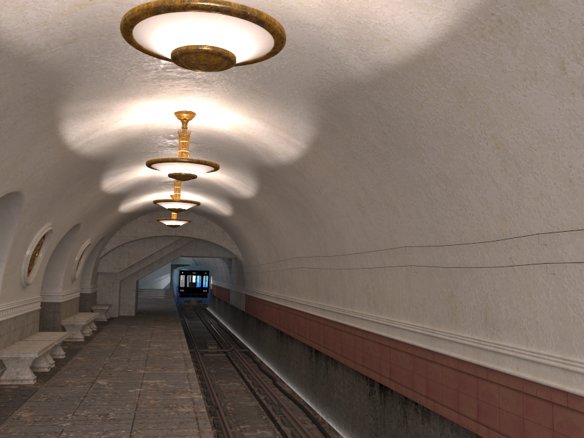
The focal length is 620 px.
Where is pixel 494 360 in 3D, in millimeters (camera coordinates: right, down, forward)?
(1880, 1318, 5775)

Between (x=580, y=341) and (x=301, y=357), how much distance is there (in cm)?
1009

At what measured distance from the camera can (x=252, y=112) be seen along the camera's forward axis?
8.03 m

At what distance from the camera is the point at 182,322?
33633mm

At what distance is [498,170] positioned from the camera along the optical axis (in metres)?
5.01

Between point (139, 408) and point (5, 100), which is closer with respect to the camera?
point (5, 100)

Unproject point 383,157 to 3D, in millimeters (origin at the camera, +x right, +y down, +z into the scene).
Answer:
(1007, -672, 6772)

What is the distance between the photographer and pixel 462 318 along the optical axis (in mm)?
6403

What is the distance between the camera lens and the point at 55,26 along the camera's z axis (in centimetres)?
487

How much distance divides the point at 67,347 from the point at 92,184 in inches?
181

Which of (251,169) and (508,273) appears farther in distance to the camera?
(251,169)

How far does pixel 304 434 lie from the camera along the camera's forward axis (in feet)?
34.5

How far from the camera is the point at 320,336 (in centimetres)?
1221

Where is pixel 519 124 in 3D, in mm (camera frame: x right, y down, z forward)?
(1635, -680, 4441)

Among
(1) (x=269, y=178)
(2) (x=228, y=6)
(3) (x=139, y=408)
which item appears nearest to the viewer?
(2) (x=228, y=6)

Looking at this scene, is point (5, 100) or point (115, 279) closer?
point (5, 100)

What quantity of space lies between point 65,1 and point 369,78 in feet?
8.57

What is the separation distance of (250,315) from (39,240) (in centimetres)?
1246

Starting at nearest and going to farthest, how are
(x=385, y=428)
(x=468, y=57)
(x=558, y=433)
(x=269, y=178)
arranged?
(x=468, y=57), (x=558, y=433), (x=385, y=428), (x=269, y=178)

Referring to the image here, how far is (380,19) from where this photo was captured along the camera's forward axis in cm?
457

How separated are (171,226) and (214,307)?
22.5m

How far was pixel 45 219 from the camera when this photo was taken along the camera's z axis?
1086 cm

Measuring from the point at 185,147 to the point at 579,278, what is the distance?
18.0ft
